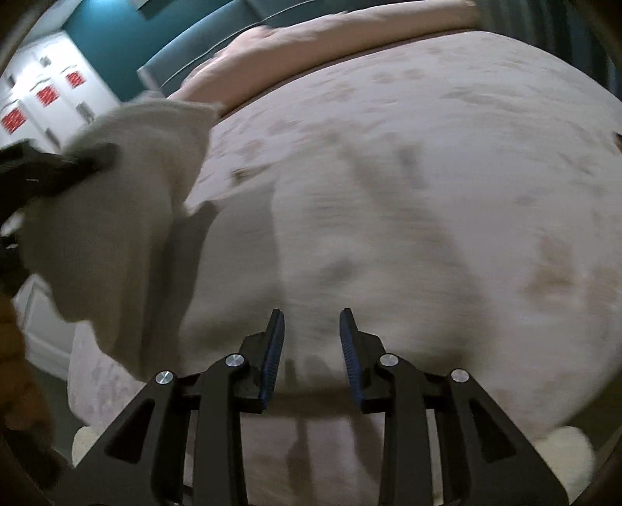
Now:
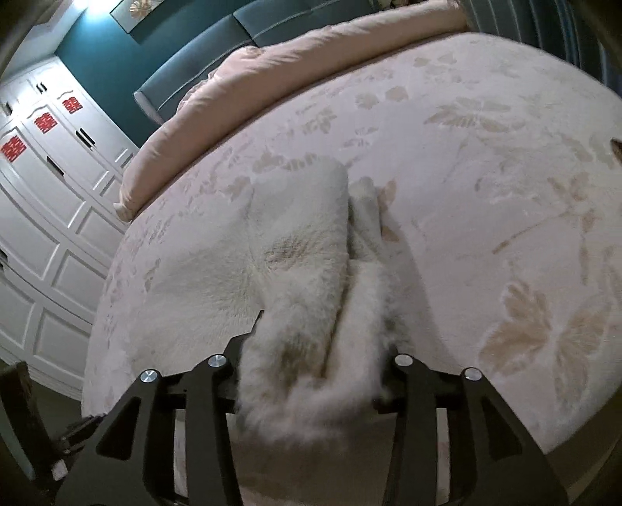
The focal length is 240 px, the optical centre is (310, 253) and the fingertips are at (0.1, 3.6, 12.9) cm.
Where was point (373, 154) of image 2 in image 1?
[393, 120]
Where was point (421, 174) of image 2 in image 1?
[441, 139]
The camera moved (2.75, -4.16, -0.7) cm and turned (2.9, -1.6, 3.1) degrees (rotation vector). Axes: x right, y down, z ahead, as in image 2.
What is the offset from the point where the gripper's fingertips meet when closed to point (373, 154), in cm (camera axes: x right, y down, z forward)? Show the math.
In image 1: (393, 120)
Lens distortion: too large to triangulate
Estimated depth ≈ 28.1 cm
Right of the camera ≈ 8.0 cm
Down from the camera ≈ -12.7 cm
Offset = (right, down, depth) − fingertips = (8.0, -12.7, 28.1) − (0.1, 3.6, 12.9) = (7.9, -16.3, 15.2) cm
Would the fingertips close on that exact spot? no
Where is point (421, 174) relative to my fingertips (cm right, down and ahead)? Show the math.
In image 1: (441, 139)
Lens distortion: too large to triangulate
Estimated depth ≈ 22.5 cm
Right of the camera ≈ 11.7 cm
Down from the camera ≈ -8.3 cm
Offset = (right, down, depth) − fingertips = (11.7, -8.3, 22.5) − (0.1, 3.6, 12.9) = (11.6, -11.9, 9.6) cm
Would the fingertips close on that exact spot? no
